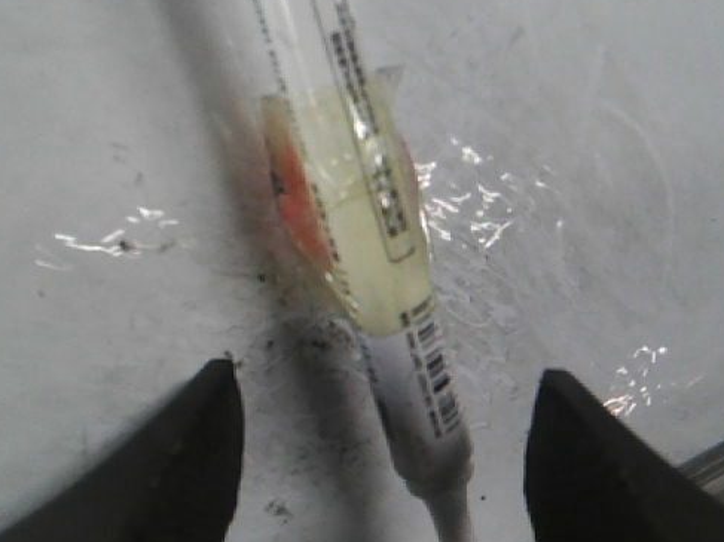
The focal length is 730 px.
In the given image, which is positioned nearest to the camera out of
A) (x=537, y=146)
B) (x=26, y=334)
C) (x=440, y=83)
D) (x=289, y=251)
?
(x=26, y=334)

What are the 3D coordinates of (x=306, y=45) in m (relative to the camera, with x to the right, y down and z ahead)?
(-0.008, -0.033, 0.105)

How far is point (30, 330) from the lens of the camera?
0.113 metres

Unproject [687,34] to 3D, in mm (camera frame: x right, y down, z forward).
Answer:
(99, -72, 216)

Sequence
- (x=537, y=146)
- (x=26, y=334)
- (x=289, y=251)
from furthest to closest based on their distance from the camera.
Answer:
(x=537, y=146) → (x=289, y=251) → (x=26, y=334)

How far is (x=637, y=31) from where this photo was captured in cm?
20.1

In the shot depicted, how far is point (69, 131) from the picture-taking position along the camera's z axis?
114 millimetres

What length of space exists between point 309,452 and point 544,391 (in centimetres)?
5.5

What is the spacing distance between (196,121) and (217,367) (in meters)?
0.042

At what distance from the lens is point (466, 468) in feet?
0.422

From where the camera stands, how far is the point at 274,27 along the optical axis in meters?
0.105

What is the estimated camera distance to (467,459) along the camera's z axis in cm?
12.9

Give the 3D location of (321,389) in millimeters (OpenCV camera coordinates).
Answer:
(-8, 23, 144)

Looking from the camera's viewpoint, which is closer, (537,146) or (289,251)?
(289,251)

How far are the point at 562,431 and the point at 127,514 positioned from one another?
0.178 feet

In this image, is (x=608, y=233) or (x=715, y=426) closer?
(x=608, y=233)

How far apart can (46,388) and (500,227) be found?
0.335 ft

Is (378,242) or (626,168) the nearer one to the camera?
(378,242)

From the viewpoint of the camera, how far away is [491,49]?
0.547 feet

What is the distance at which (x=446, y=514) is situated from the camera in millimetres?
134

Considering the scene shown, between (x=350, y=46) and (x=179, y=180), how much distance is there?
0.124 feet

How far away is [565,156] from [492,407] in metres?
0.066

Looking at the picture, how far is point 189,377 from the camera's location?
12.8 centimetres
